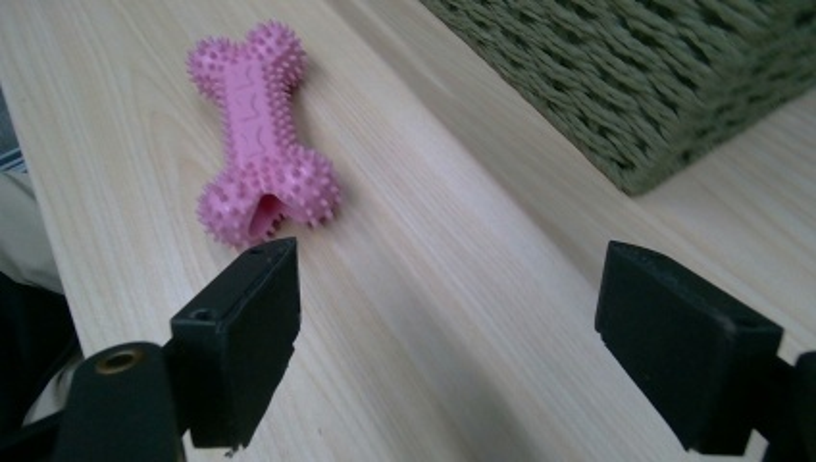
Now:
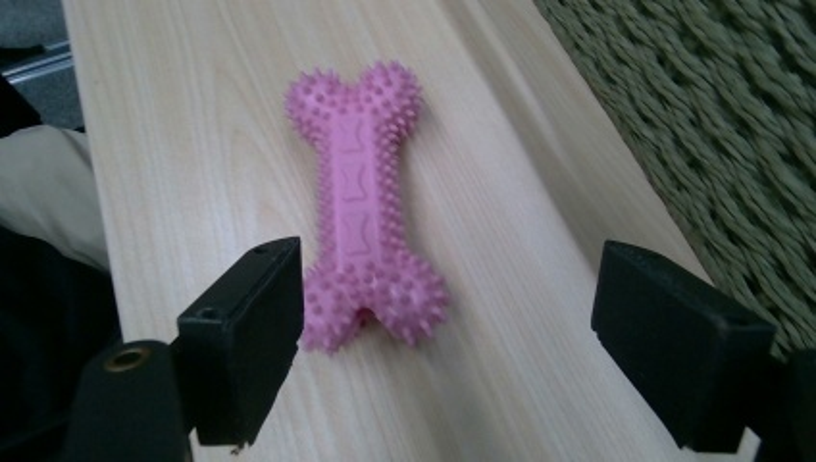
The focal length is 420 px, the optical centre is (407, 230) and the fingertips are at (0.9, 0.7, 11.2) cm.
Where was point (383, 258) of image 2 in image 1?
[277, 153]
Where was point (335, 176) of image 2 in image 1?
[232, 106]
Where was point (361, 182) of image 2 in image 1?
[253, 105]
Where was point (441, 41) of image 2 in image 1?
[320, 15]
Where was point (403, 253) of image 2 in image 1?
[293, 147]
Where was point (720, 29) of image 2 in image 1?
out of view
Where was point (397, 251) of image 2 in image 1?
[288, 147]
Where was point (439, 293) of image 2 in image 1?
[326, 169]
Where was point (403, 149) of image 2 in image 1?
[296, 93]
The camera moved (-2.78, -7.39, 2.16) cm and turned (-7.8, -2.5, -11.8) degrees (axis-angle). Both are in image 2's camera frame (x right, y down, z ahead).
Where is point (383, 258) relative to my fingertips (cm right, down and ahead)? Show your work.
In image 1: (277, 153)
Lens distortion: small
With the camera's turn undone = (277, 153) rotated by (7.8, 2.5, 11.8) degrees = (317, 69)
Parallax in y = 69 − 258 = -189 px
Pixels from centre = 69 − 230 = -161 px
Depth = (focal length × move down − pixels from centre × move ahead) / parallax = (420 × (-7.39) − (-161) × 2.16) / (-189) = (-3103.8 − (-347.76)) / (-189) = -2756.04 / (-189) = 14.6 cm
Right of the camera = (x − centre x) × depth / focal length = (383 − 407) × 14.6 / 420 = -0.8 cm
Down from the camera = (y − centre y) × depth / focal length = (258 − 230) × 14.6 / 420 = 1.0 cm
Offset = (right, down, depth) − fingertips = (-0.8, 1.0, 14.6) − (0.9, 0.7, 11.2) = (-1.7, 0.3, 3.4) cm
Between the fingers? no
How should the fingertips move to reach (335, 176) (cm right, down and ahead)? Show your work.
In image 1: (232, 106)
Lens distortion: small
With the camera's turn undone = (232, 106) rotated by (7.8, 2.5, 11.8) degrees = (280, 10)
Parallax in y = 10 − 176 = -166 px
Pixels from centre = 10 − 230 = -220 px
Depth = (focal length × move down − pixels from centre × move ahead) / parallax = (420 × (-7.39) − (-220) × 2.16) / (-166) = (-3103.8 − (-475.2)) / (-166) = -2628.6 / (-166) = 15.8 cm
Right of the camera = (x − centre x) × depth / focal length = (335 − 407) × 15.8 / 420 = -2.7 cm
Down from the camera = (y − centre y) × depth / focal length = (176 − 230) × 15.8 / 420 = -2.0 cm
Offset = (right, down, depth) − fingertips = (-2.7, -2.0, 15.8) − (0.9, 0.7, 11.2) = (-3.6, -2.7, 4.6) cm
Between the fingers? no
